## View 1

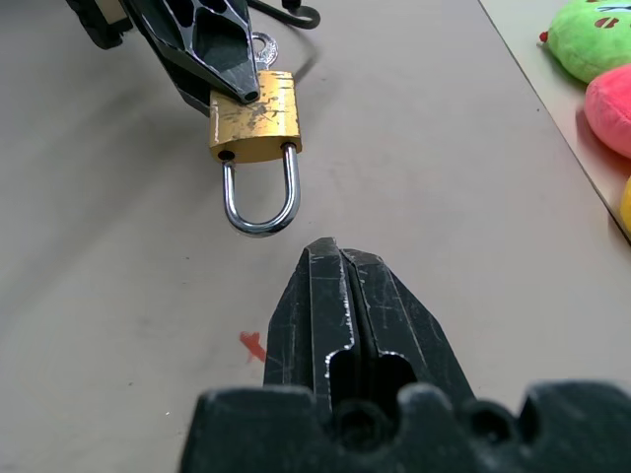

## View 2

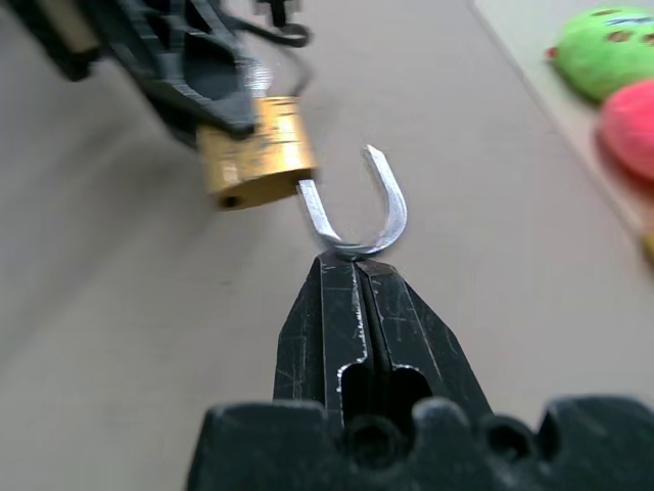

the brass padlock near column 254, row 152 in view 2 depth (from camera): 9 cm.
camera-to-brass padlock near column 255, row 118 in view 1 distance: 11 cm.
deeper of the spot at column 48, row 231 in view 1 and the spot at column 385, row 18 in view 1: The spot at column 385, row 18 in view 1.
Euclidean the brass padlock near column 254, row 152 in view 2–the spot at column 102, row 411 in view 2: 10 cm.
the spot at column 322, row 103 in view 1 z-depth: 25 cm.
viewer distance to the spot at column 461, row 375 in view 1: 6 cm.
